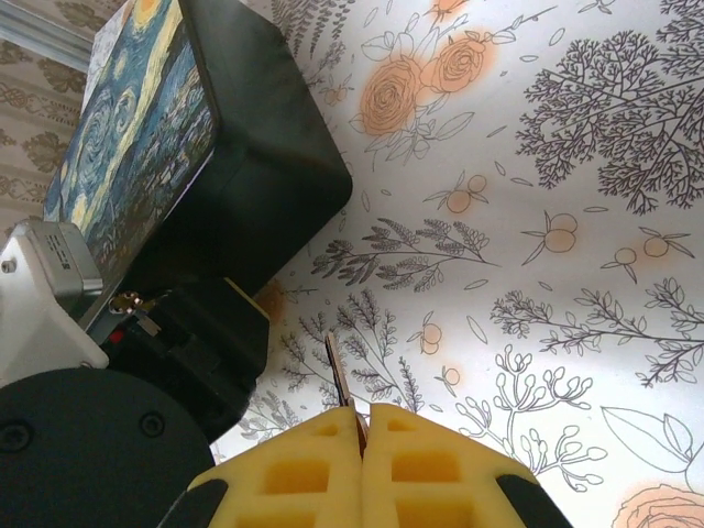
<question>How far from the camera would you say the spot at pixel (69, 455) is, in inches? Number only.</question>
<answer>3.5</answer>
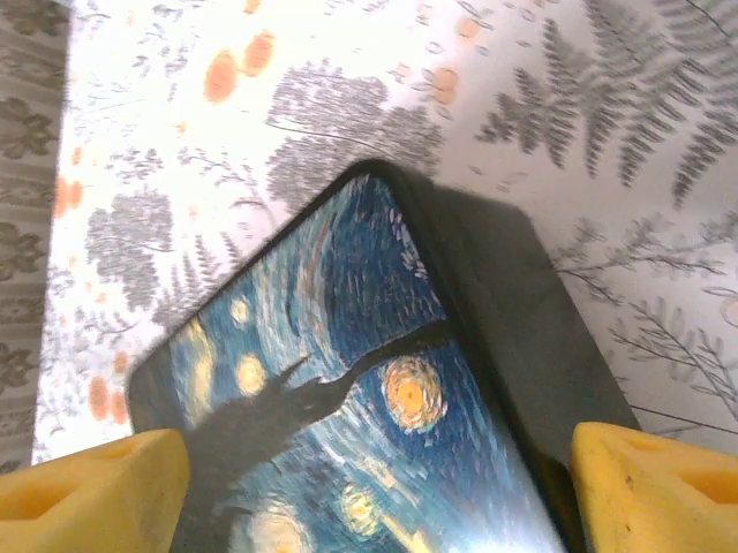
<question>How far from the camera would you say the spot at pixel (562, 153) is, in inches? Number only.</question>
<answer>7.0</answer>
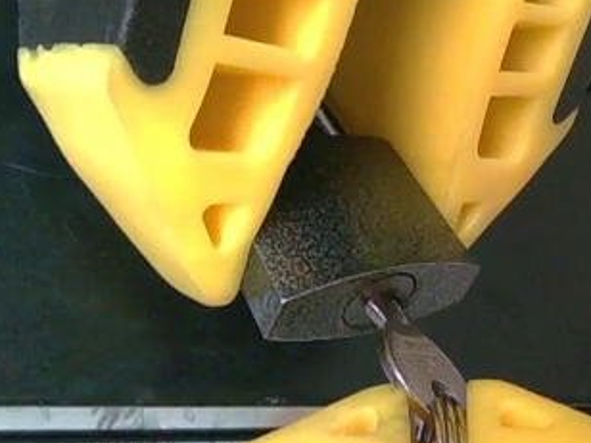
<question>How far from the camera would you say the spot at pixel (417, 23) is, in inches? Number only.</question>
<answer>4.1</answer>
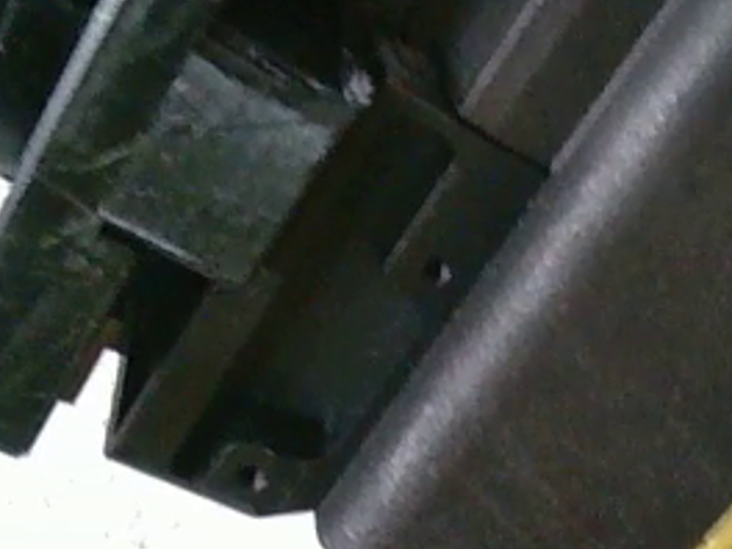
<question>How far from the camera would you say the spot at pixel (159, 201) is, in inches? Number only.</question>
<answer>3.3</answer>
